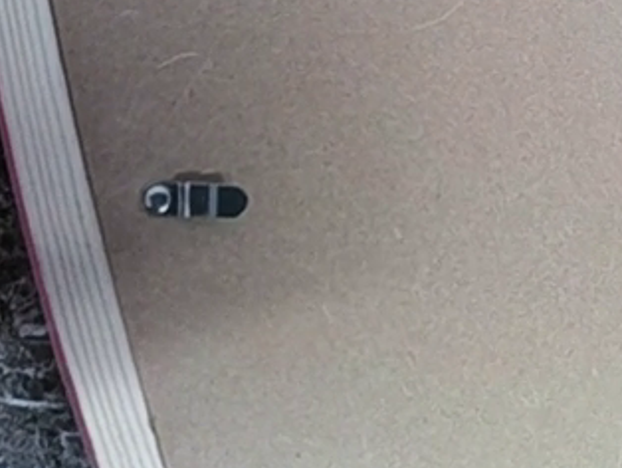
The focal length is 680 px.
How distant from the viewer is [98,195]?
14.9 cm

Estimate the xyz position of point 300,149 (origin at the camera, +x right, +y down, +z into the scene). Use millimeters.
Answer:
(-3, -21, 171)

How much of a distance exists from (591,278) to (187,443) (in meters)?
0.149

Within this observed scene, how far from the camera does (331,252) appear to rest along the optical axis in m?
0.175

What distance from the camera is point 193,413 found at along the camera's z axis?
0.159 metres

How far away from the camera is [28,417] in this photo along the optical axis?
0.147m

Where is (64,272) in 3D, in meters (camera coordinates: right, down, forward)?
(-0.055, 0.009, 0.145)

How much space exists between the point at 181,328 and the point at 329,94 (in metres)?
0.071

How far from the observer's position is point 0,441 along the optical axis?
5.67 inches

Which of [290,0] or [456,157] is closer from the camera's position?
[290,0]

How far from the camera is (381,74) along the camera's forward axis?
184 mm

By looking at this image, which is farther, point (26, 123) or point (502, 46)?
point (502, 46)

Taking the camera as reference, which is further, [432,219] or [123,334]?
[432,219]

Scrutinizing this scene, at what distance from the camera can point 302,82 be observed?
173mm

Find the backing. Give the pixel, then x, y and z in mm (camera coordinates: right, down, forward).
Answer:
[401, 133], at (25, -27, 186)

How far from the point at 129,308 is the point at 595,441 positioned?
0.587 feet

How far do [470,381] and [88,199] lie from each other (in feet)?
0.400

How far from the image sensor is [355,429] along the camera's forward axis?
180 mm
